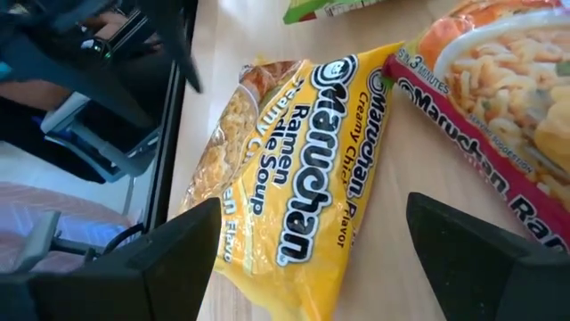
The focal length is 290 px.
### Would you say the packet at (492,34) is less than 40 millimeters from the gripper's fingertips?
No

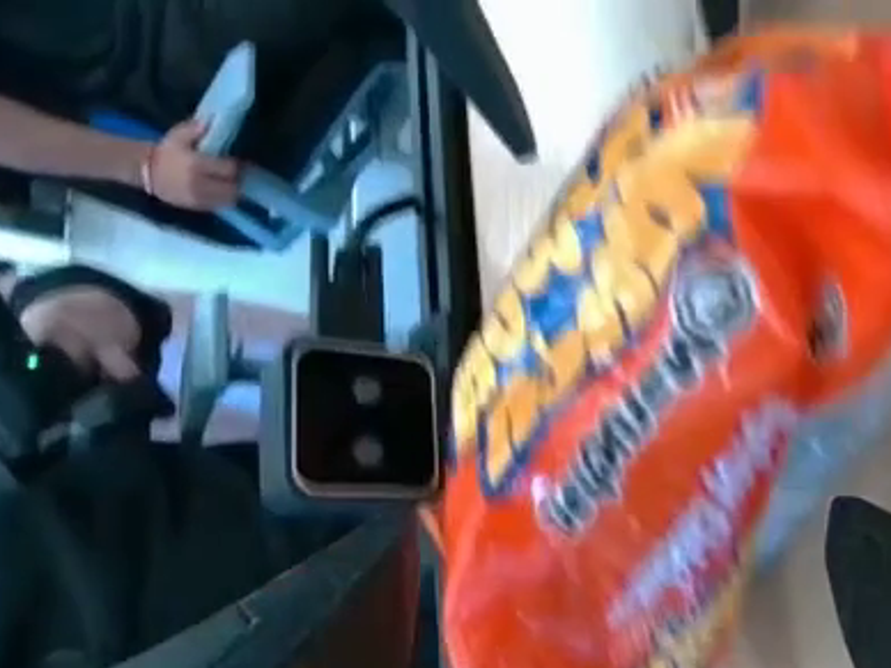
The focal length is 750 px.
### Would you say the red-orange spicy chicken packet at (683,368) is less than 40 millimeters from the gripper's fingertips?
Yes

